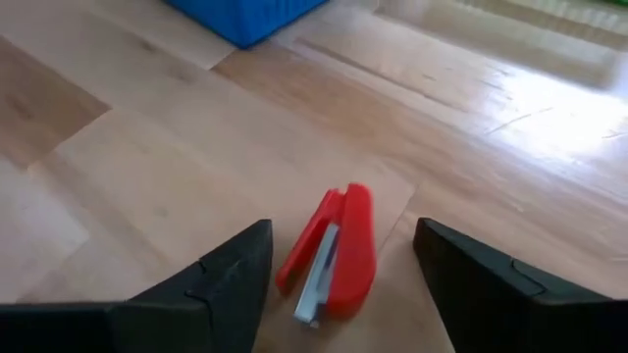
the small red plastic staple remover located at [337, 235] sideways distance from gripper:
Left by 0.2 inches.
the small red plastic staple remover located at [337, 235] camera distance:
3.9 inches.
